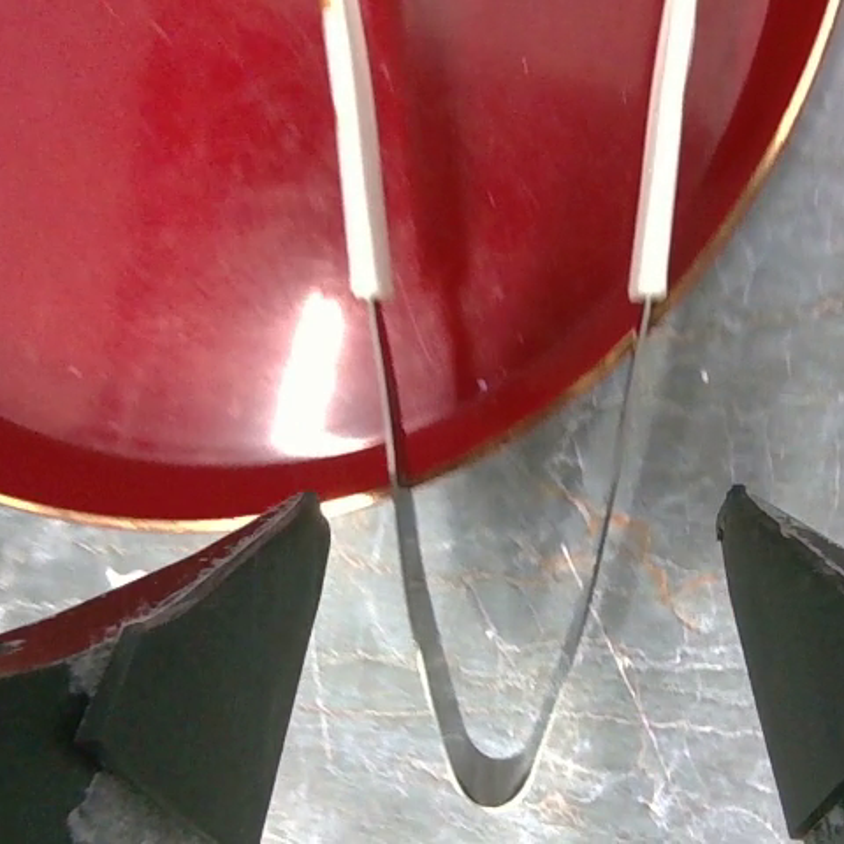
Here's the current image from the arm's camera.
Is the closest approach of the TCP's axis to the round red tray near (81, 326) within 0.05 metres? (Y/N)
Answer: N
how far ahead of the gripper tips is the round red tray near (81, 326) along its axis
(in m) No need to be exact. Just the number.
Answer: 0.06
